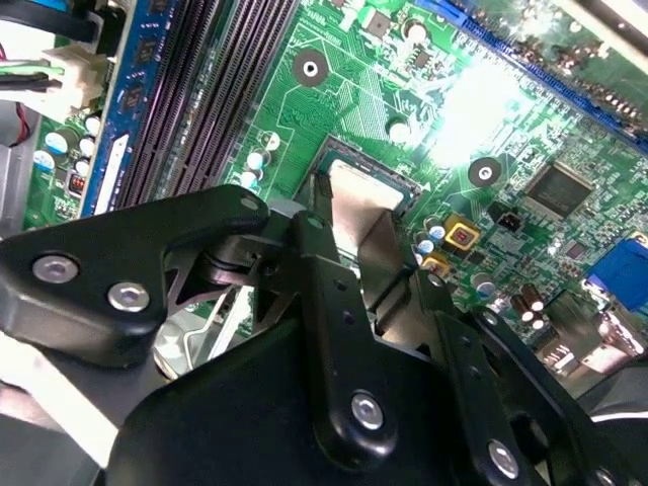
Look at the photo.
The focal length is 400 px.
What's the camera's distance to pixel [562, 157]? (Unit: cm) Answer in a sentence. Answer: From the viewpoint of this photo, pixel [562, 157] is 15 cm away.
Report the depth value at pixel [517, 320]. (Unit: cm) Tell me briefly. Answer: In camera coordinates, pixel [517, 320] has a depth of 19 cm.
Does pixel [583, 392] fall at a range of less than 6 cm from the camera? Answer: no
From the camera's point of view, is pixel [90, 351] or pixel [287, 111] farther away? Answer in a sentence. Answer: Of pixel [287, 111] and pixel [90, 351], the one with the larger depth is pixel [287, 111].
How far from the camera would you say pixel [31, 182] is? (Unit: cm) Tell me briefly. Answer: The depth at pixel [31, 182] is 16 cm.
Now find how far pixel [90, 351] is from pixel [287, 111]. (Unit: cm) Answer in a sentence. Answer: Pixel [90, 351] lies at a distance from pixel [287, 111] of about 11 cm.
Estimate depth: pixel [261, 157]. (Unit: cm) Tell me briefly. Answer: The depth at pixel [261, 157] is 15 cm.
